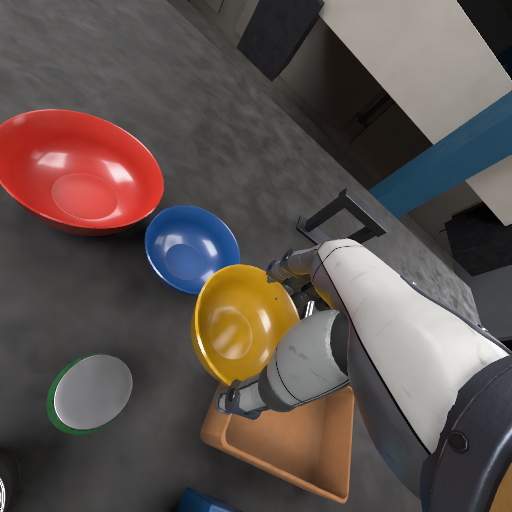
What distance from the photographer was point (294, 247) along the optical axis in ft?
1.614

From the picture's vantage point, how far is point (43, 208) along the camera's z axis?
26.8 centimetres

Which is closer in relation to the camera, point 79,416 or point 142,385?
point 79,416

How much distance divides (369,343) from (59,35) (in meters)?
0.591

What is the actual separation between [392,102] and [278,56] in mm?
1899

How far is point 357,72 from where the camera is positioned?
2530 mm

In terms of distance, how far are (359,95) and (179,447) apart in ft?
10.674

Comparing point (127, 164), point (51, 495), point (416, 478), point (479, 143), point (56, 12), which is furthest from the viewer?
point (479, 143)

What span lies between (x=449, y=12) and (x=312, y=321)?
5.932 feet

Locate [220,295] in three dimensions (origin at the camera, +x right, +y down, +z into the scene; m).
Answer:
(-0.029, 0.032, 0.206)

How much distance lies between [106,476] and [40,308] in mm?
161

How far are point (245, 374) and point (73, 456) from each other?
16.9 cm

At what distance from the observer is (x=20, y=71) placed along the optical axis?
0.334 m

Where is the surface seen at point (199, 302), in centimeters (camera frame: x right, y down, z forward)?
(-3.6, 2.9, 16.2)

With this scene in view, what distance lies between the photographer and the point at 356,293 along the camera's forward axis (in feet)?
0.311

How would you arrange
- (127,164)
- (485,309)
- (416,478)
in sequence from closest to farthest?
(416,478) < (127,164) < (485,309)

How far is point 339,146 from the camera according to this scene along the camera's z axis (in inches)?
122.55

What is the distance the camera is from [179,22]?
0.611 m

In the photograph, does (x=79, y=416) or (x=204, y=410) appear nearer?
(x=79, y=416)

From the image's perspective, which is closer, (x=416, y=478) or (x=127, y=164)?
(x=416, y=478)

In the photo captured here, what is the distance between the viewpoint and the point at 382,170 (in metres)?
3.133

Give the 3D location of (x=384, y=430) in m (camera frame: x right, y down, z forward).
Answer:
(0.034, 0.046, 0.068)

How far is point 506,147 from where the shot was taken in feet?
4.190
